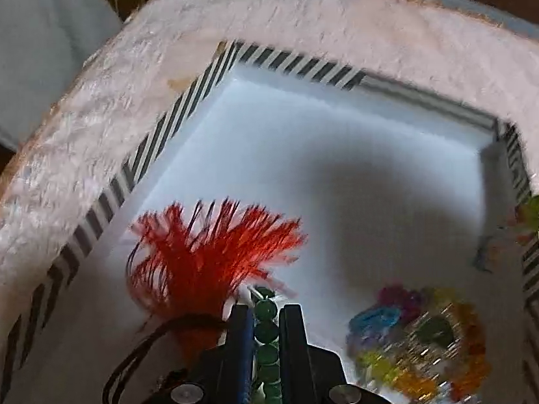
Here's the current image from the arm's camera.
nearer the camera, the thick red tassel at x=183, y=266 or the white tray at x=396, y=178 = thick red tassel
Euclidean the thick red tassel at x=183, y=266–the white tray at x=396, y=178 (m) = 0.15
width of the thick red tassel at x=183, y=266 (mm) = 88
